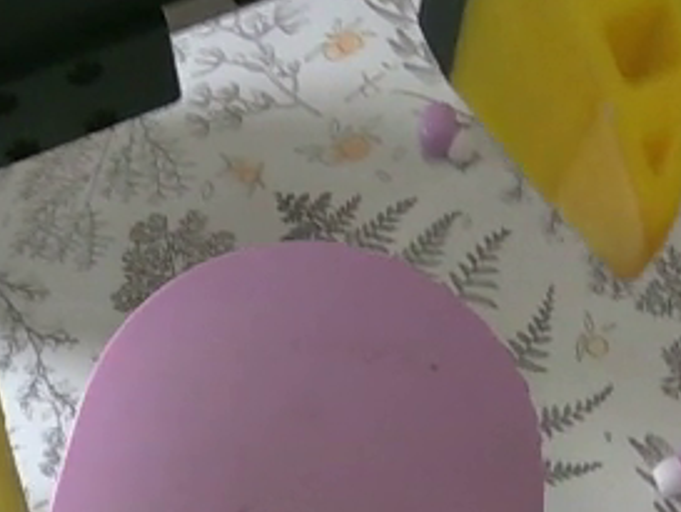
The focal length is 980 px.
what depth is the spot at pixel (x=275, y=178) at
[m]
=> 0.395 m
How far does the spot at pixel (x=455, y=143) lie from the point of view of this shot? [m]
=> 0.393 m
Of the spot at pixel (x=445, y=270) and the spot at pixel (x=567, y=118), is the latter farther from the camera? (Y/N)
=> N
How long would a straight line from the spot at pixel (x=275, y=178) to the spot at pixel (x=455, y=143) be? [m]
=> 0.071 m
